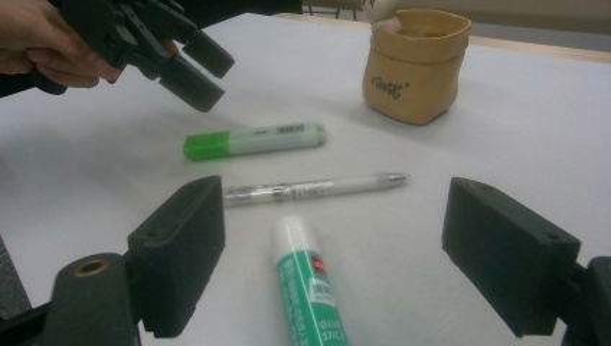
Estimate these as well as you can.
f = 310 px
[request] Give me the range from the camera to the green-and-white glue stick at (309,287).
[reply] about 14.4 centimeters
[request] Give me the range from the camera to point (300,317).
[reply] about 13.6 centimeters
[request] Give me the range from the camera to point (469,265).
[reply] about 8.8 centimeters
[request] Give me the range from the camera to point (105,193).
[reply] about 25.0 centimeters
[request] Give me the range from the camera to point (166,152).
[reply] about 28.9 centimeters
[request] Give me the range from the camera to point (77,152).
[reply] about 30.2 centimeters
